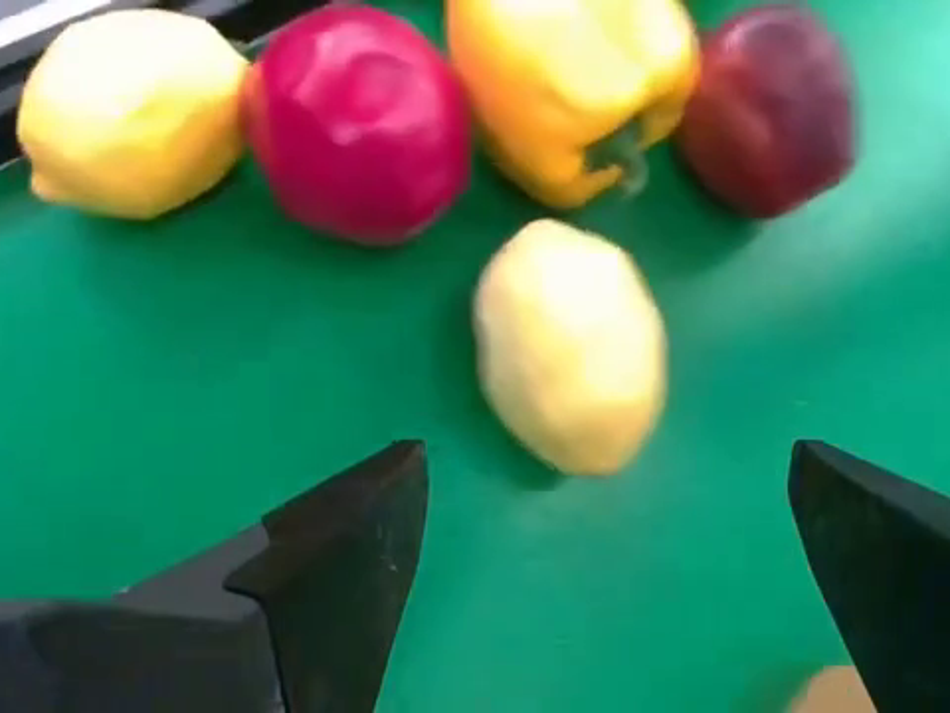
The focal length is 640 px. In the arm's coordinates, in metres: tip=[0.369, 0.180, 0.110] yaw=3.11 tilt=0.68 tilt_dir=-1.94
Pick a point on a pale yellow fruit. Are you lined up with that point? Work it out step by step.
Pale yellow fruit: at (569, 325)
Spot straight below the gripper: (500, 515)
Gap right in the picture ≈ 0.010 m
Gap up in the picture ≈ 0.050 m
Picture right, in the arm's axes = (cos(yaw), sin(yaw)) = (cos(3.11), sin(3.11)) = (-1.000, 0.032)
Picture up, in the arm's axes = (-sin(yaw), cos(yaw)) = (-0.032, -1.000)
Move = gap right × picture right + gap up × picture up = 0.010 × (-1.000, 0.032) + 0.050 × (-0.032, -1.000) = (-0.012, -0.050) m
Goal = tip + move = (0.369, 0.180) + (-0.012, -0.050) = (0.357, 0.130) m
Distance to move = √((-0.012)² + (-0.050)²) = 0.051 m
Lined up (within 0.02 m)? 0.051 ≥ 0.02, so no
